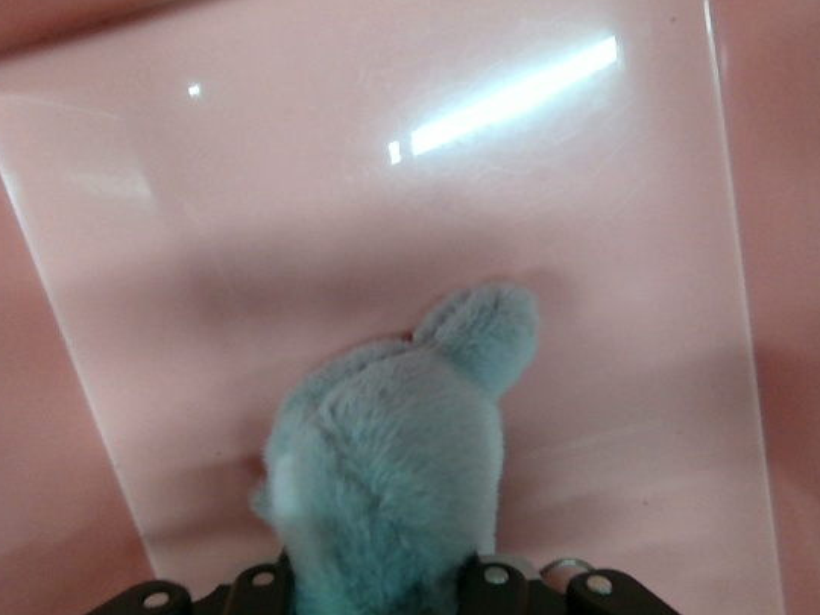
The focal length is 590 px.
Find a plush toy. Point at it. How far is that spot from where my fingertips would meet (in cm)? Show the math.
Where the fingertips would meet: at (382, 529), depth ~ 16.4 cm
Plush toy: at (378, 498), depth ~ 12.5 cm
Forward = object depth - fingertip depth = 12.5 - 16.4 = -3.9 cm
Right of the fingertips ~ 0.2 cm
Down from the fingertips ~ -2.1 cm
Straight-line distance = sqrt(forward**2 + right**2 + down**2) = sqrt((-3.9)**2 + 0.2**2 + (-2.1)**2) = 4.4 cm
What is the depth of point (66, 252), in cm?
18.7
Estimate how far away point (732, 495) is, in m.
0.20
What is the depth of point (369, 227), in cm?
18.0
